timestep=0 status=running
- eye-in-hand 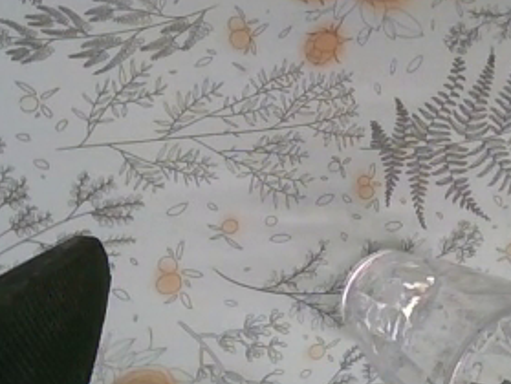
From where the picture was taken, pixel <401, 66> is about 0.392 m away.
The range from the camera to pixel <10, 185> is 0.352 m.
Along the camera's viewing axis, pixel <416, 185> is 0.406 m out.
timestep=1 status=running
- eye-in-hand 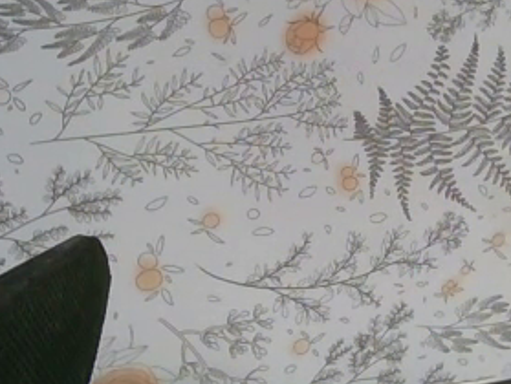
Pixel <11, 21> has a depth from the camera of 0.333 m.
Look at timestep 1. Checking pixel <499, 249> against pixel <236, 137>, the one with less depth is pixel <236, 137>.
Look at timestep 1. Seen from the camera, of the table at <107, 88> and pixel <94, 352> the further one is the table at <107, 88>.
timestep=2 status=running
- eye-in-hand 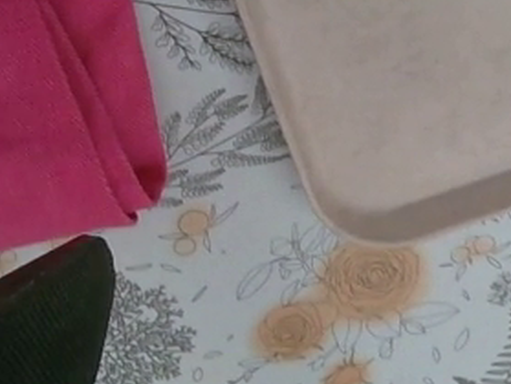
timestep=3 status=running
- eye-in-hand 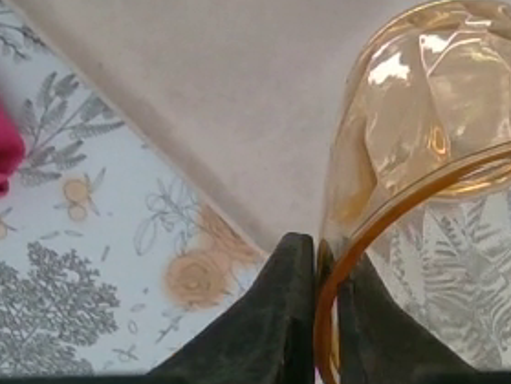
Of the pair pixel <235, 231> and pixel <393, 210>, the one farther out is pixel <235, 231>.
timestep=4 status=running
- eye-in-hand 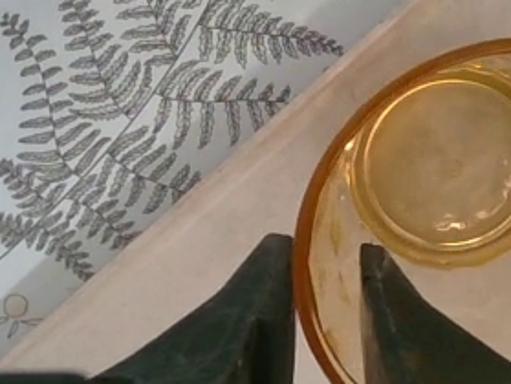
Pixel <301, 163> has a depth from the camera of 0.218 m.
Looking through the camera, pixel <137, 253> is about 0.232 m away.
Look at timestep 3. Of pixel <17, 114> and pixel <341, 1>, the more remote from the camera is pixel <17, 114>.
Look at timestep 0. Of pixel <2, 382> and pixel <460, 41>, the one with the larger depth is pixel <460, 41>.
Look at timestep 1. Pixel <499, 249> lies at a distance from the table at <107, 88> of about 0.247 m.
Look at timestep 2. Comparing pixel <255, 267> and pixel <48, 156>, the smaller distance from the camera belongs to pixel <48, 156>.
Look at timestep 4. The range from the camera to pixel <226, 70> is 0.216 m.
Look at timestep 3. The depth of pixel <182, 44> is 0.285 m.
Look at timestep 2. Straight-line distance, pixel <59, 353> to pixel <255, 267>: 0.168 m.
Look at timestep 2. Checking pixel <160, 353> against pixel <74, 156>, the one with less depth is pixel <74, 156>.
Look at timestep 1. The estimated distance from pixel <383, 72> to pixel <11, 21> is 0.189 m.
